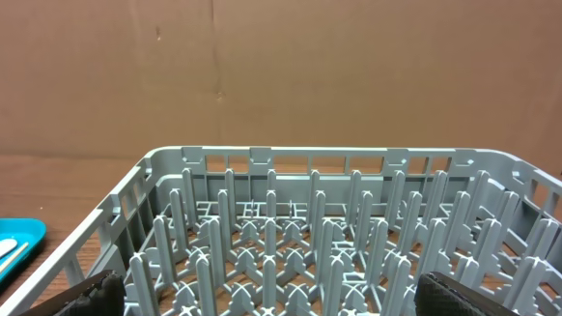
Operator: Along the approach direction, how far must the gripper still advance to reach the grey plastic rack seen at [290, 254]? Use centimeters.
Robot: The grey plastic rack seen at [290, 254]: 20.9 cm.
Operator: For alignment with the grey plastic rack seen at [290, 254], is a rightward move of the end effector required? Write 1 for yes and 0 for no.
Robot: 1
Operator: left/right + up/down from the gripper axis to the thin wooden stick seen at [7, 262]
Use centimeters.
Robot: It's 30.4 cm left and 17.1 cm down in the gripper's frame.
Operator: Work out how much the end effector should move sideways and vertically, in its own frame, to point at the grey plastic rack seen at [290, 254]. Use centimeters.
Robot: It's 2.2 cm right and 15.7 cm down.
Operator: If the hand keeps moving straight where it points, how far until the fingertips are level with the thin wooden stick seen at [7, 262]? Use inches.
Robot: Estimated 8.2 in.
